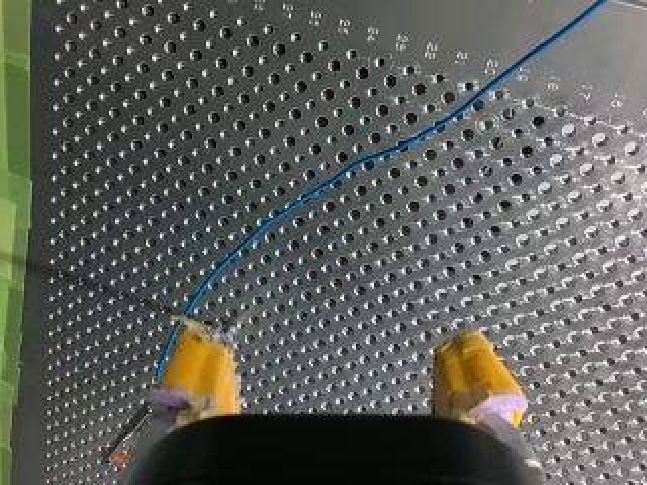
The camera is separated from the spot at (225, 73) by 441 mm.
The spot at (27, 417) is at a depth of 635 mm.
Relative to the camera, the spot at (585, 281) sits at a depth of 429 mm.
